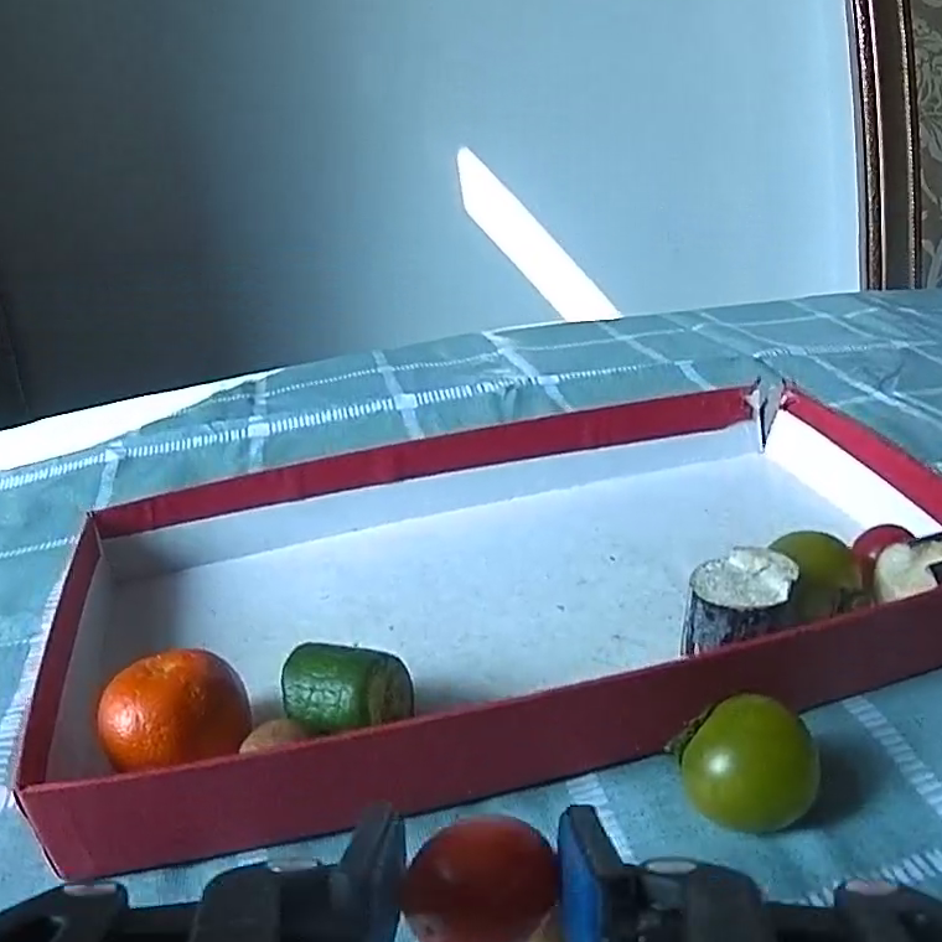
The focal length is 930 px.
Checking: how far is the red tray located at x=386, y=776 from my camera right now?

About 9.0 inches.

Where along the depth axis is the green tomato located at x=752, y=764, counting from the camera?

Approximately 8.3 inches.

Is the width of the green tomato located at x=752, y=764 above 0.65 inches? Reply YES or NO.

YES

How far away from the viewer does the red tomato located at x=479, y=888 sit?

Around 5.2 inches.

